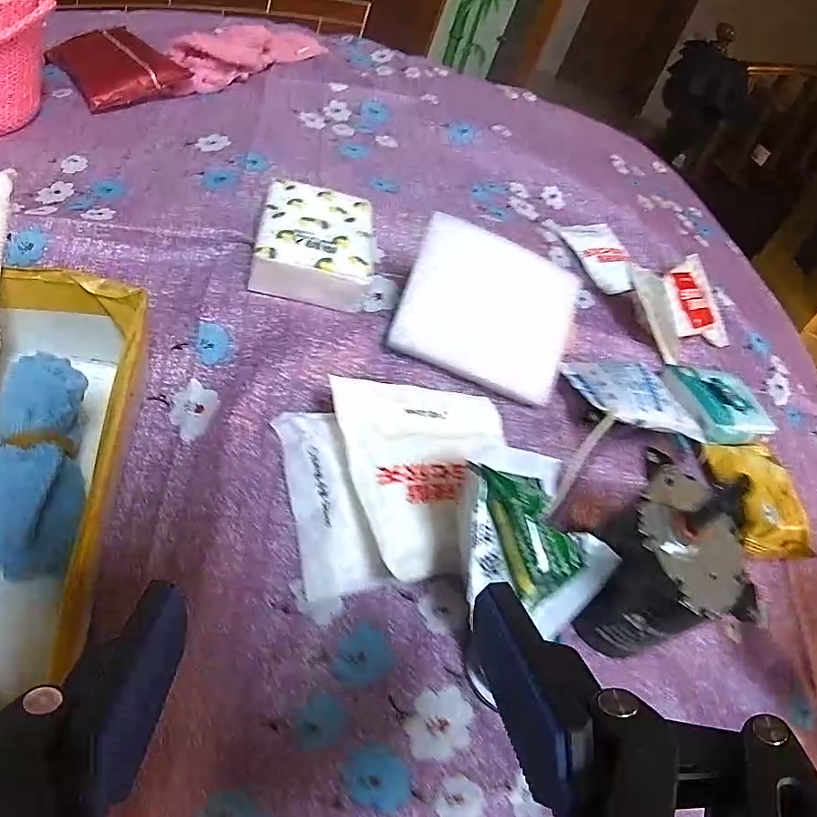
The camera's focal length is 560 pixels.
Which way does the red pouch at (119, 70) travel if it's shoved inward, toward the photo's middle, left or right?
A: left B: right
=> B: right
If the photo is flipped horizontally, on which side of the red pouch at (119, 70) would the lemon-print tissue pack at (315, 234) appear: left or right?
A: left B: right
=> A: left
